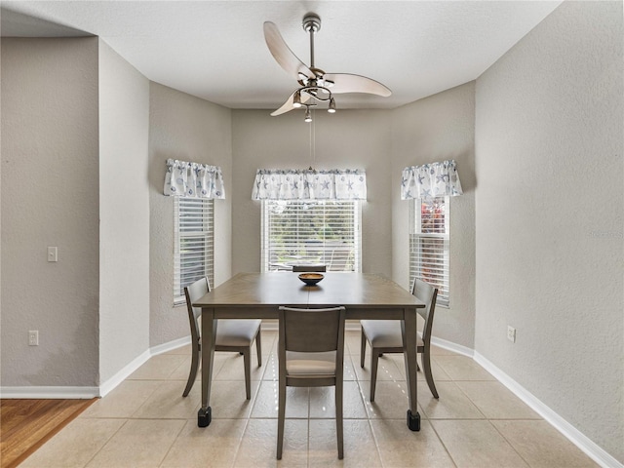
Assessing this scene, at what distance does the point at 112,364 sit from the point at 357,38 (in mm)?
3237

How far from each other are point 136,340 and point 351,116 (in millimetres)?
3337

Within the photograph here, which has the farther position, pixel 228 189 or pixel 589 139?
pixel 228 189

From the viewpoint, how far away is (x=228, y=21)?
218cm

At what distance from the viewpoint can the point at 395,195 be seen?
12.3ft

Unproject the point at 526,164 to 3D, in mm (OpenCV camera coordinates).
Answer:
(1616, -526, 2324)

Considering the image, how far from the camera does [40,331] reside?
2.33 meters

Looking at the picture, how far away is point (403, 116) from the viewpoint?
143 inches

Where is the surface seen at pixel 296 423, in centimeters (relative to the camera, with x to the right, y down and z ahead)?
(-10, 125, 202)

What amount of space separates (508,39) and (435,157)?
1179 mm

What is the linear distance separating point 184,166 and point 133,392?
2.11 meters

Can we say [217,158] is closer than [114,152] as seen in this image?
No

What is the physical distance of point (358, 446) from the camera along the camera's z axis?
1.82 metres

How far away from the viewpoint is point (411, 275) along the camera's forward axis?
3.57 metres

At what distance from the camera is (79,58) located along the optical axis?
235 cm

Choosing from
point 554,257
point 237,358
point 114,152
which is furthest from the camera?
point 237,358

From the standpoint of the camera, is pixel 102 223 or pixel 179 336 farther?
pixel 179 336

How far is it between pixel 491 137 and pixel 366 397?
96.5 inches

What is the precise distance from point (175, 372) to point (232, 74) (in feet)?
9.15

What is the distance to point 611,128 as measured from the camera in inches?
65.9

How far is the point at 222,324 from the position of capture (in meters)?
2.43

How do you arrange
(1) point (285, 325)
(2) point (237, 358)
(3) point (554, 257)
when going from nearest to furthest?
(1) point (285, 325), (3) point (554, 257), (2) point (237, 358)

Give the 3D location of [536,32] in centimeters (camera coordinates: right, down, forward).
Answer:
(162, -145, 222)
